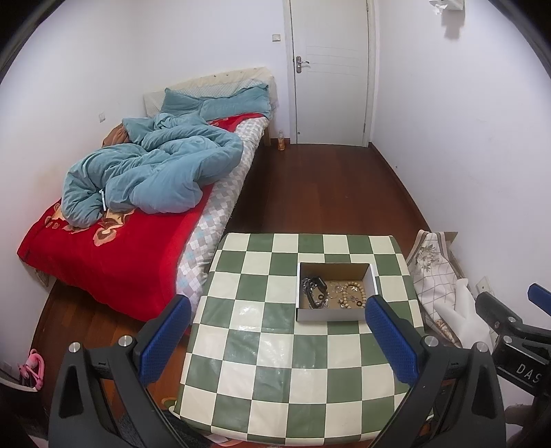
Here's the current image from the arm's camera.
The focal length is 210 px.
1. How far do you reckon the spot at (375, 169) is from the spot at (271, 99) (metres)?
Approximately 1.290 metres.
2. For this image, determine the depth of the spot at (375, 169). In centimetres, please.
That's 187.0 centimetres.
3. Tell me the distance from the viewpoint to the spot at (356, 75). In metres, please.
Approximately 1.650 metres.
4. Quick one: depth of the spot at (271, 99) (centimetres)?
The depth is 189.7 centimetres.
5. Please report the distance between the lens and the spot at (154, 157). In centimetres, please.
83.7 centimetres, roughly.
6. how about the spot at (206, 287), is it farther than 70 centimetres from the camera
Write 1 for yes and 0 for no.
0
